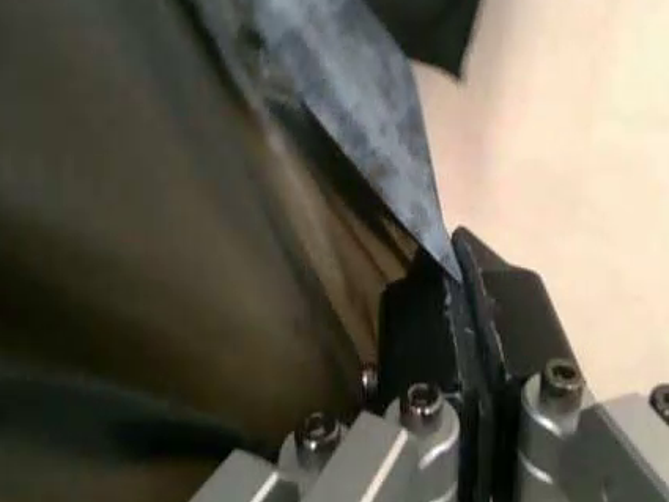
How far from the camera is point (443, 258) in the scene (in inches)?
5.05

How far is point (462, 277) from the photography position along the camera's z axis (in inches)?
4.89

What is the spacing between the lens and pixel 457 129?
0.31m

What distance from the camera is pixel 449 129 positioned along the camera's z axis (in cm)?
30.8
